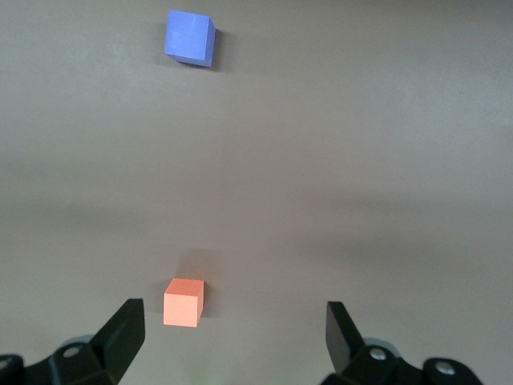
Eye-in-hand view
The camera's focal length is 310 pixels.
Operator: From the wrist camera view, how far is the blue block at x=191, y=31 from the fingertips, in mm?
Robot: The fingertips are 417 millimetres from the blue block at x=191, y=31.
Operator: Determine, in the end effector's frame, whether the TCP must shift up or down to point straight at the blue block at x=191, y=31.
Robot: For pointing at the blue block at x=191, y=31, the required vertical shift in the gripper's own frame is up.
